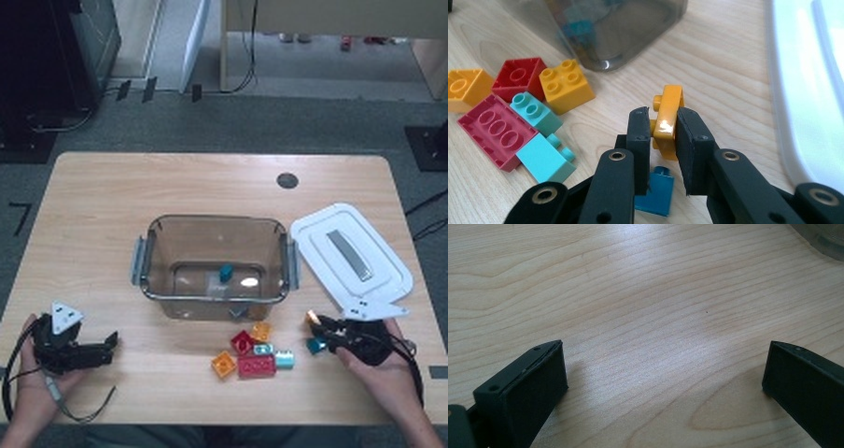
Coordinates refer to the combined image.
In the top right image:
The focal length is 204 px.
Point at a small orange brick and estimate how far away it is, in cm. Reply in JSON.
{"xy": [669, 109], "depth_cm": 9.7}
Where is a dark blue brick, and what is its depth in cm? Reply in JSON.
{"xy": [656, 193], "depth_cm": 11.0}
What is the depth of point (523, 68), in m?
0.169
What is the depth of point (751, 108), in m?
0.142
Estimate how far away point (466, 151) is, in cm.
15.2
